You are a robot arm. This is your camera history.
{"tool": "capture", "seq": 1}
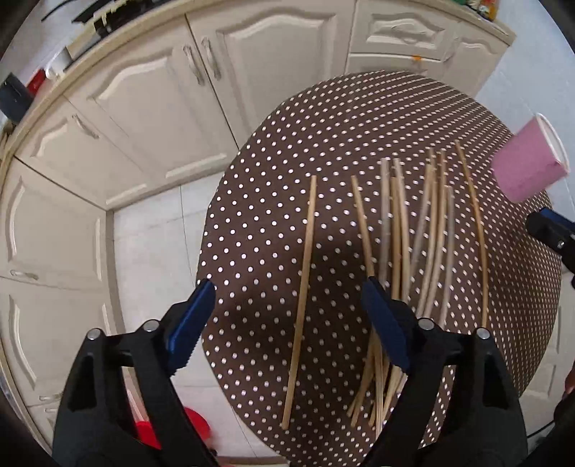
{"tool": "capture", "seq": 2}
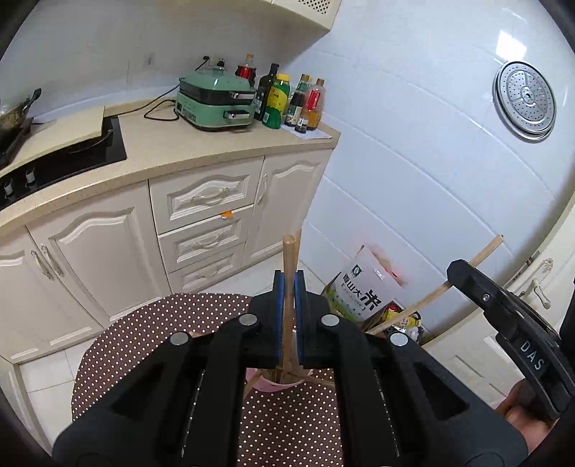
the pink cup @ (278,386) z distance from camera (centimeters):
21.1
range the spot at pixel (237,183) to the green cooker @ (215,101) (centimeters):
29.3
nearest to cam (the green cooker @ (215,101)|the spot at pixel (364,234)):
green cooker @ (215,101)
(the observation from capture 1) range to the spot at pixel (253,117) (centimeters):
68.8
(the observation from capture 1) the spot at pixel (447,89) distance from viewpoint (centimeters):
23.5
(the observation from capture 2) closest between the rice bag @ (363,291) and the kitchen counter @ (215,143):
kitchen counter
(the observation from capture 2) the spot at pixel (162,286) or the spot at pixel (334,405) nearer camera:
spot at pixel (334,405)
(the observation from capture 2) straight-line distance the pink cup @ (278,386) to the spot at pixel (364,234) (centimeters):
90.4
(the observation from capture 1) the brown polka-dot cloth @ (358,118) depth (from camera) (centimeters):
21.5
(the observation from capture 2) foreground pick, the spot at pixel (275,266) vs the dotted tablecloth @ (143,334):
dotted tablecloth @ (143,334)
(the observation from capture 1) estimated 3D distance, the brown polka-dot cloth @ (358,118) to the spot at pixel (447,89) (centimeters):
20.2
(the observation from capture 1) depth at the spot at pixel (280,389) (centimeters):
14.7
